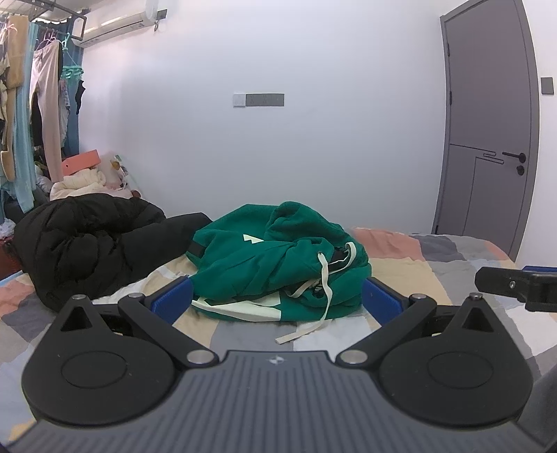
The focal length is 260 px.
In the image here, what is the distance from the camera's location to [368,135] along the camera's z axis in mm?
1720

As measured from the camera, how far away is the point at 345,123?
171.1cm

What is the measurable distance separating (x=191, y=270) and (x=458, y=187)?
177.6 centimetres

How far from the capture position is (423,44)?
4.692ft

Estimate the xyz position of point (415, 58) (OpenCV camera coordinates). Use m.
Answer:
(1.043, -1.244, 1.482)

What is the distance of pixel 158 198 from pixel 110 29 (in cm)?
160.7

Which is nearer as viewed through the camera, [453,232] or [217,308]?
[217,308]

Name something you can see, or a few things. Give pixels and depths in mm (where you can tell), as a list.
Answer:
- green hoodie (279,265): 574 mm
- grey door (487,132): 1135 mm
- loose cream strings (326,286)
- patchwork bed (435,258): 716 mm
- puffy black coat (91,244): 586 mm

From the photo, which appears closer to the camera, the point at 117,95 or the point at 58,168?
the point at 58,168

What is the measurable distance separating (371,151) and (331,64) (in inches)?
27.49

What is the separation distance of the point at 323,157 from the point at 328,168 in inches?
3.30

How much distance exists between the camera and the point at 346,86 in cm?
162.4

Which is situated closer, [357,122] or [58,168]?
[58,168]

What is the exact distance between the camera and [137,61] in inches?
63.34

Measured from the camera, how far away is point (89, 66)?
1602mm

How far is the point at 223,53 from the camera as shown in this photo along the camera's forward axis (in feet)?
5.225

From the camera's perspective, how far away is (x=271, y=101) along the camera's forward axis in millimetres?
1702

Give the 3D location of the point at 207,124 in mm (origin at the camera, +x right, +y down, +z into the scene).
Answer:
(-520, -716, 1779)
